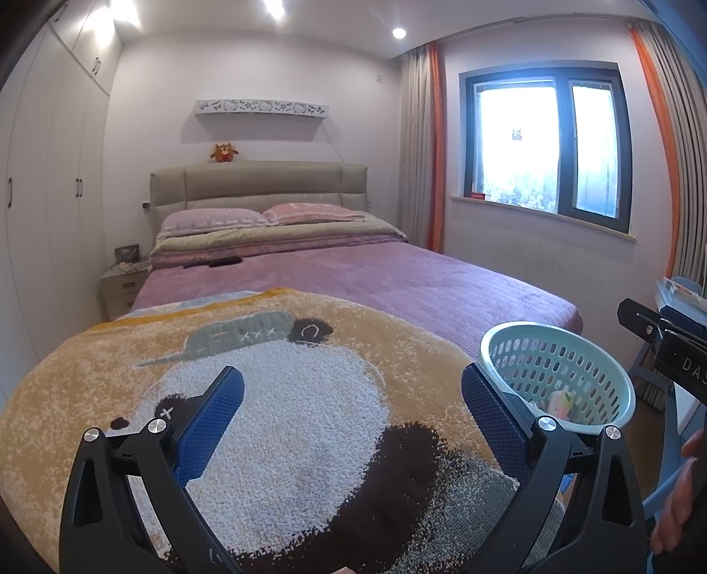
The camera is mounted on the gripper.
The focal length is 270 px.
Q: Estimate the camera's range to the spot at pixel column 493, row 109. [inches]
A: 69.4
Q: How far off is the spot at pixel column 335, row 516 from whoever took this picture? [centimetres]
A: 12.3
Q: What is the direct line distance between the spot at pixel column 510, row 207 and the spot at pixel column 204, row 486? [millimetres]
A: 2255
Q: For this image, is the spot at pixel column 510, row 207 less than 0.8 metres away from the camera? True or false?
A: false
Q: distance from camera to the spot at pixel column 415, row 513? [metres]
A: 0.125
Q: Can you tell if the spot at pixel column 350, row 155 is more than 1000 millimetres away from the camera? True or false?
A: true
